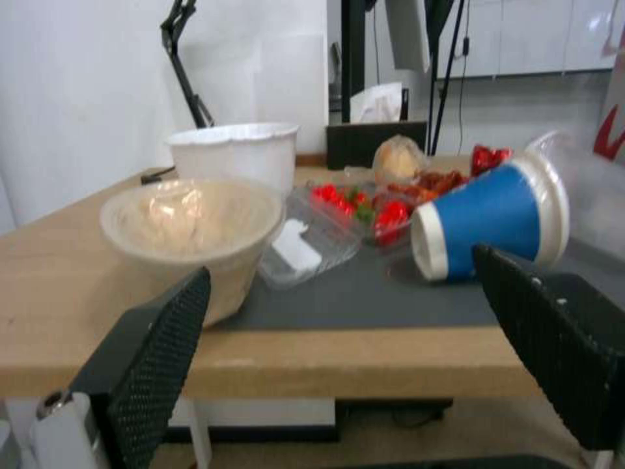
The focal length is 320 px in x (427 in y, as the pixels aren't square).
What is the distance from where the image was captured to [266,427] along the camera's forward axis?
1.05 m

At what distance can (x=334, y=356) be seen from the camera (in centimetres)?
21.8

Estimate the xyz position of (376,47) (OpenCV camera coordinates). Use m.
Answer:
(0.484, -1.109, 2.407)

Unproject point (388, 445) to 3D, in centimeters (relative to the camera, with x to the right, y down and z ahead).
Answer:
(25.0, 51.1, 104.2)

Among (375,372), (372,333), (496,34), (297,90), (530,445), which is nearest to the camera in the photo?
(375,372)

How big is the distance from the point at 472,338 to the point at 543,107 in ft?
10.78

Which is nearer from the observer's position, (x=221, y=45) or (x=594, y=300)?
(x=594, y=300)

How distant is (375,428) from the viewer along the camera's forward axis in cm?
109.2

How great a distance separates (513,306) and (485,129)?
3.17 meters

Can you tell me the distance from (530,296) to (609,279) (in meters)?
0.28

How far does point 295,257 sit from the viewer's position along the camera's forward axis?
34.3 cm

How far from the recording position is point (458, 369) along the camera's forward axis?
20.5 cm

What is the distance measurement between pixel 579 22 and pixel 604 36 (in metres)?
0.21

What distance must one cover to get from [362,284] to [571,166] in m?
0.25

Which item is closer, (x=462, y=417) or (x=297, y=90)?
(x=297, y=90)

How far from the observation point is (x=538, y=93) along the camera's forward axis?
2.71 metres

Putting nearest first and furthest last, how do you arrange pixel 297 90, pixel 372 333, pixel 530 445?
pixel 372 333 < pixel 297 90 < pixel 530 445

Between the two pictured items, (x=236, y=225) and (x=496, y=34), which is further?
(x=496, y=34)

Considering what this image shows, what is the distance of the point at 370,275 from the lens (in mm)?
307

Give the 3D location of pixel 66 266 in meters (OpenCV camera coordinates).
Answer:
(-0.286, 0.023, 0.360)

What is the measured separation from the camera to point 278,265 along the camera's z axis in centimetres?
32.8

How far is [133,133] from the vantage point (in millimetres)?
817

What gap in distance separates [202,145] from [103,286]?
0.18 meters
